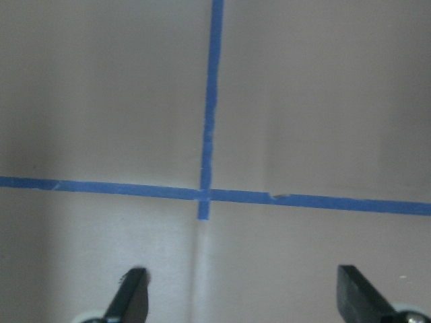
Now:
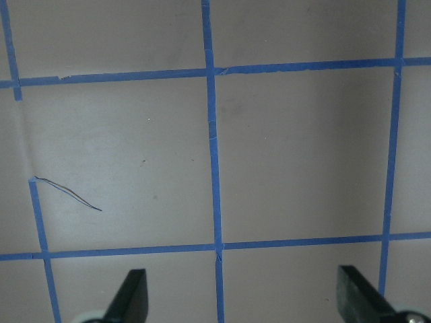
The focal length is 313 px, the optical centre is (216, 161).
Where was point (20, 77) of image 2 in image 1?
[213, 186]
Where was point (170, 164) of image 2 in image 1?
out of view
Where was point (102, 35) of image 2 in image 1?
[349, 142]
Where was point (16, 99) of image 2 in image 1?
[200, 217]
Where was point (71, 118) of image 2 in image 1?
[276, 257]
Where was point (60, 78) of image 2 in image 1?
[271, 196]
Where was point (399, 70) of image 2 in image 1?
out of view
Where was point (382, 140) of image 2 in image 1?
out of view
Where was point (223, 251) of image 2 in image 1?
out of view
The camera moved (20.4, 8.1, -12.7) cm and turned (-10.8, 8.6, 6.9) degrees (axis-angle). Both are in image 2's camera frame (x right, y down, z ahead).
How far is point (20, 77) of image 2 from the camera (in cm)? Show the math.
Same point in image 1: (213, 186)
Lens distortion: small
With the camera's turn undone = (213, 186) rotated by (10.8, -8.6, -6.9) degrees = (165, 130)
Parallax in x = 165 - 20 = 145 px
Pixels from centre = 165 - 216 = -51 px
Depth = (focal length × move right - pixels from centre × move ahead) / parallax = (313 × 20.4 - (-51) × (-12.7)) / 145 = (6385.2 - 647.7) / 145 = 5737.5 / 145 = 39.6 cm
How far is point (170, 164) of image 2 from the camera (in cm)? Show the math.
Same point in image 1: out of view, so can't triangulate
Depth ≈ 42.1 cm
